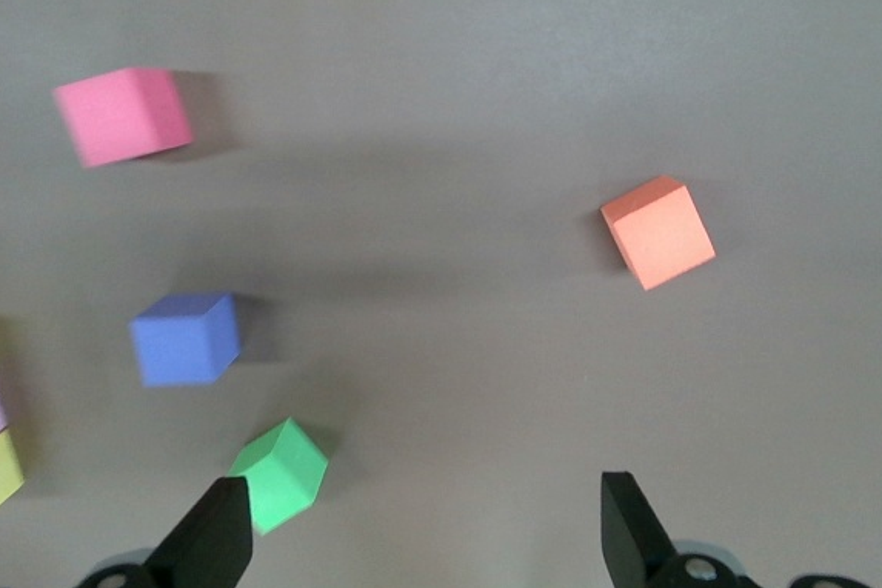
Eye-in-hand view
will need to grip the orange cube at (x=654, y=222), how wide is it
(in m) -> 0.063 meters
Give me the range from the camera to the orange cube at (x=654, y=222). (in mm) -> 450 millimeters
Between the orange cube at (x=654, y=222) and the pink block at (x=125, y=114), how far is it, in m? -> 0.400 meters
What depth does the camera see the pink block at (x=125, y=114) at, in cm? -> 43.2 centimeters
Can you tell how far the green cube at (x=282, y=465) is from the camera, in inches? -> 20.4 inches
